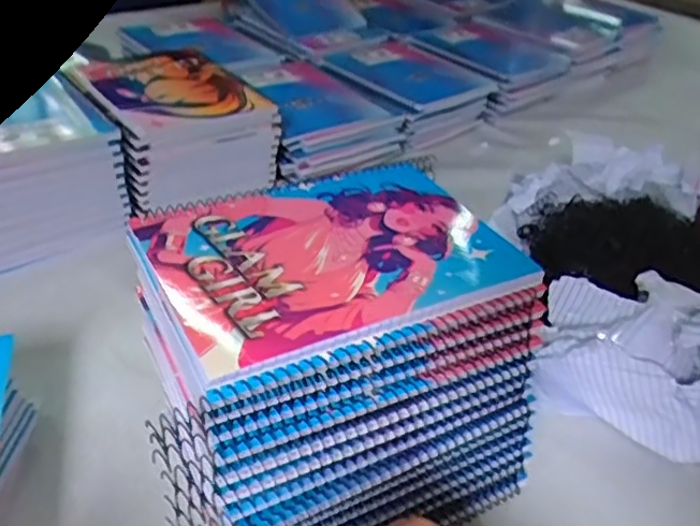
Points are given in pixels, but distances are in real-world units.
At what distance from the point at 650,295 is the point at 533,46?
701 millimetres

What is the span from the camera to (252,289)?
1.120ft

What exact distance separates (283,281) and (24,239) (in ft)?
1.18

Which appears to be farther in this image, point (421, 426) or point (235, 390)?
point (421, 426)

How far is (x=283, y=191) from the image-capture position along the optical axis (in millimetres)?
428

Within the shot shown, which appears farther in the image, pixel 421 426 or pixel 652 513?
pixel 652 513

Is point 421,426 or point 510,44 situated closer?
point 421,426

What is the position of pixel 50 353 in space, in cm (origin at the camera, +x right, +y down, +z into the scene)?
(-23.7, 7.2, 52.4)

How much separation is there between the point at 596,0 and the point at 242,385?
148.2cm

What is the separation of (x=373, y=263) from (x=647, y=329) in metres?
0.23

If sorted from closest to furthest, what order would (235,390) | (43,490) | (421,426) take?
(235,390), (421,426), (43,490)

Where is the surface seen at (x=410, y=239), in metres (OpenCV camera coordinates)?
(0.036, -0.014, 0.387)

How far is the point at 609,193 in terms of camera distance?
641 millimetres

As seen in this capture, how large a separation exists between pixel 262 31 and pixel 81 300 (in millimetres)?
596

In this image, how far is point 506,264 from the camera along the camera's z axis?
37.7 cm

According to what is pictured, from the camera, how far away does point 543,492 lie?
44.9cm

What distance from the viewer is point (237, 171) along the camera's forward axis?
0.68m

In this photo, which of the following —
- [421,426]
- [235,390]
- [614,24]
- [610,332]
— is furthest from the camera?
[614,24]

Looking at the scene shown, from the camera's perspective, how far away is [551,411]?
1.649ft

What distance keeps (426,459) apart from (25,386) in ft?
1.03

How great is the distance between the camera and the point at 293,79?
85.0cm

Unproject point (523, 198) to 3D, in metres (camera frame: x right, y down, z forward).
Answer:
(0.157, -0.059, 0.599)

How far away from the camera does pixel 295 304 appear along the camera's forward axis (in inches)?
13.16
